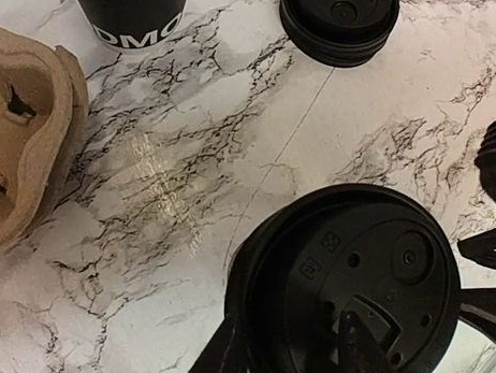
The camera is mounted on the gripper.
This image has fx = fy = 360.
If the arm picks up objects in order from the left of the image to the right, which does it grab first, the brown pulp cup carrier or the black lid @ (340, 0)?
the brown pulp cup carrier
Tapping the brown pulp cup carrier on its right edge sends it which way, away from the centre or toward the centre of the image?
away from the centre
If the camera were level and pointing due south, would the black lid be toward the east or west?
west
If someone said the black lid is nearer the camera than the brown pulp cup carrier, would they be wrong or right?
wrong
